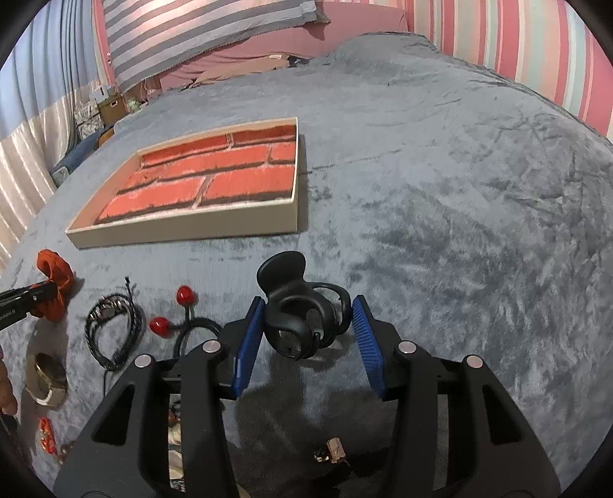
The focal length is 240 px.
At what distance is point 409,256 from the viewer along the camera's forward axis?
0.178m

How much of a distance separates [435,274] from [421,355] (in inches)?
4.60

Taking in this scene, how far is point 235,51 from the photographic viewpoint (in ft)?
4.069

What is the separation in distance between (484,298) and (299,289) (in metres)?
0.150

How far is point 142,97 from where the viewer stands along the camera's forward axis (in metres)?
1.387

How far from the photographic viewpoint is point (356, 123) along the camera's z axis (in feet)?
1.284

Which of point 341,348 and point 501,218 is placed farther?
point 501,218

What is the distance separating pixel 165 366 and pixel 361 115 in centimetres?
49.9

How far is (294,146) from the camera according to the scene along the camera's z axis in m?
0.333

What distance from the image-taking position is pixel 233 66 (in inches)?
49.38

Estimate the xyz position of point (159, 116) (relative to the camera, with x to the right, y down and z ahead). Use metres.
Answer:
(-0.582, -0.504, 0.706)

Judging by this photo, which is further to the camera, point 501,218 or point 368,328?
point 501,218

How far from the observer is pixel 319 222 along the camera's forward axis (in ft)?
0.713

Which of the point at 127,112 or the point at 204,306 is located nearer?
the point at 204,306

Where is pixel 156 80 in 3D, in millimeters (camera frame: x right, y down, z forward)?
(-1212, -1325, 1282)

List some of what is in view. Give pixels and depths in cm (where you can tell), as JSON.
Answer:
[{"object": "dark elastic", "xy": [184, 296], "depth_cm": 16.2}, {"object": "grey plush blanket", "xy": [441, 192], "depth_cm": 22.4}, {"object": "gold bangle", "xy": [46, 377]}]

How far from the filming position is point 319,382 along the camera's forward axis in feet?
0.415

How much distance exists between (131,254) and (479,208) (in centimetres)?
37.5
